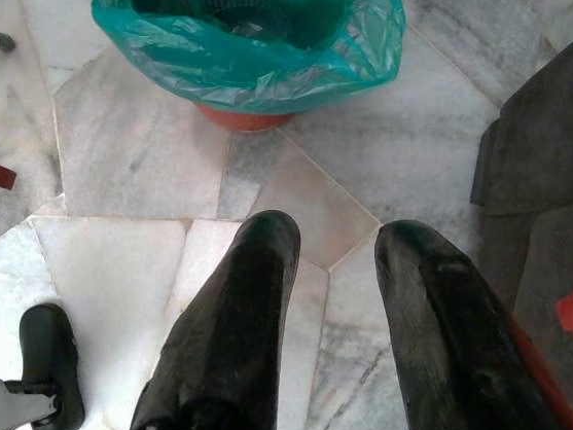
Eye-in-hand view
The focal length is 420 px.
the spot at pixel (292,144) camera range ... 67 cm
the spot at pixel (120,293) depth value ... 64 cm
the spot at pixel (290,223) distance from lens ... 10 cm
